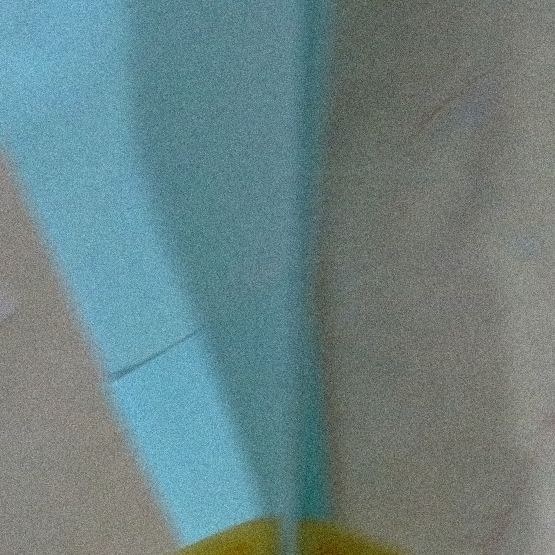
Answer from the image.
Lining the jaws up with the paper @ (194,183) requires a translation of 1.6 centimeters to the left and 4.7 centimeters up.
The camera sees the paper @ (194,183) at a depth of 11.0 centimeters.
